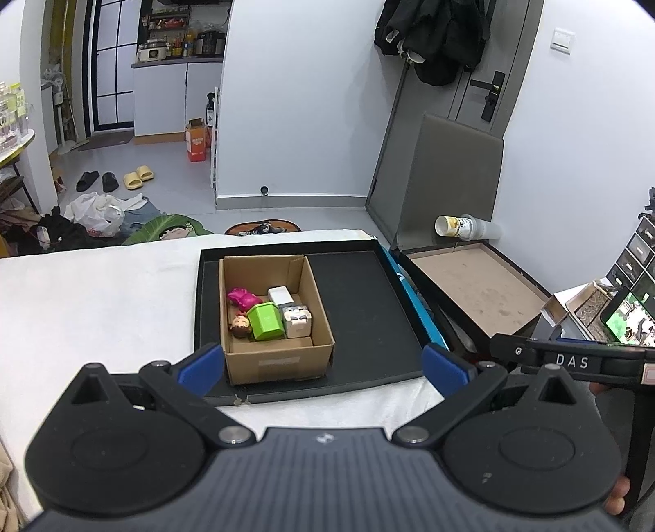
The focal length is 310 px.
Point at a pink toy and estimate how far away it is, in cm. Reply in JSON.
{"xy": [242, 298], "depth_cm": 53.4}
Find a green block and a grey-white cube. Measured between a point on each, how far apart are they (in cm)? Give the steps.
Green block: pixel (266, 321), depth ~ 49.0 cm
Grey-white cube: pixel (298, 321), depth ~ 50.3 cm
Difference in the image plane ~ 5.1 cm
Depth difference = 50.3 - 49.0 = 1.3 cm
Distance = sqrt(difference in the image plane**2 + depth difference**2) = sqrt(5.1**2 + 1.3**2) = 5.3 cm
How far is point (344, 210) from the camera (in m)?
1.879
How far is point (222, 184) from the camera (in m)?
1.587
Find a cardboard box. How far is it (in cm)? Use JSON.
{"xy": [278, 360], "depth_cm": 41.1}
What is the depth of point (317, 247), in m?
0.708
